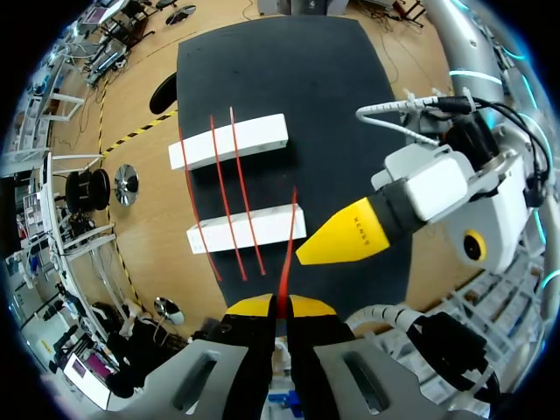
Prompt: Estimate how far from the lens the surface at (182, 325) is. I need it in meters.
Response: About 1.532m.

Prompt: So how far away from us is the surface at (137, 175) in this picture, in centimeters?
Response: It's 119.6cm away.

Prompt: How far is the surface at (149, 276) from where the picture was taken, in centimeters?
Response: Roughly 139.3cm.

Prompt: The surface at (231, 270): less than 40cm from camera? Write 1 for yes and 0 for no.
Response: 0

